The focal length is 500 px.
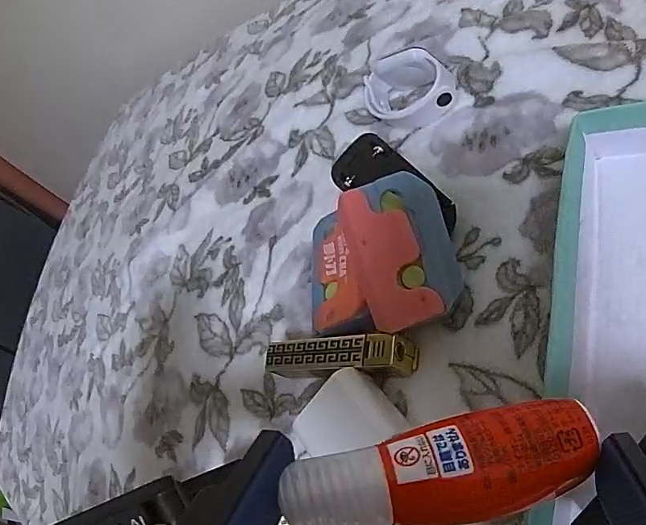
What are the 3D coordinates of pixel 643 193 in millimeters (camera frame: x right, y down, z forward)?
(134, -33, 178)

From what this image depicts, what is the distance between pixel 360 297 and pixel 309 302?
0.193 feet

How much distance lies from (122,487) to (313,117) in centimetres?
32.2

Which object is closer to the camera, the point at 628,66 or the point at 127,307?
the point at 628,66

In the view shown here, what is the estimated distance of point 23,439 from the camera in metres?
0.570

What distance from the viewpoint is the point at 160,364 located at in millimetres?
370

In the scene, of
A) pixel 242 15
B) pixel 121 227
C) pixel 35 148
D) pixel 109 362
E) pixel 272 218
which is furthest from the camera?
pixel 35 148

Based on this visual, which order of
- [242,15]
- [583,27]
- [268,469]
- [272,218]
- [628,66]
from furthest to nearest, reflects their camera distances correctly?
[242,15], [272,218], [583,27], [628,66], [268,469]

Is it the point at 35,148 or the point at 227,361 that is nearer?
the point at 227,361

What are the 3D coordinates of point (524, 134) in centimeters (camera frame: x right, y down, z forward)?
(10.1, -6.9, 23.6)

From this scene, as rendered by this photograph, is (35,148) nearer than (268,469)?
No

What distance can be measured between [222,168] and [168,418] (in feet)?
0.690

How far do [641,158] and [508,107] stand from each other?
8.6 centimetres

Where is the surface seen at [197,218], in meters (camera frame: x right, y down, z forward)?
(-0.109, -0.038, 0.420)

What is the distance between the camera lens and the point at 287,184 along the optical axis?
356 mm

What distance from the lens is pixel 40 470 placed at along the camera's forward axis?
1.609 feet

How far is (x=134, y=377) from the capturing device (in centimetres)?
39.2

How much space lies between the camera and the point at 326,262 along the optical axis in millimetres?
260

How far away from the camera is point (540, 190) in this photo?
21.7 cm

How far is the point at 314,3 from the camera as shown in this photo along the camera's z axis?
1.648ft

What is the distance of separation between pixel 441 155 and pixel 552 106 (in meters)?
0.068

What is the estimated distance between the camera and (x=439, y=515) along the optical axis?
0.094 meters

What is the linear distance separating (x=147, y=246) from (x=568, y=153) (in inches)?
15.56
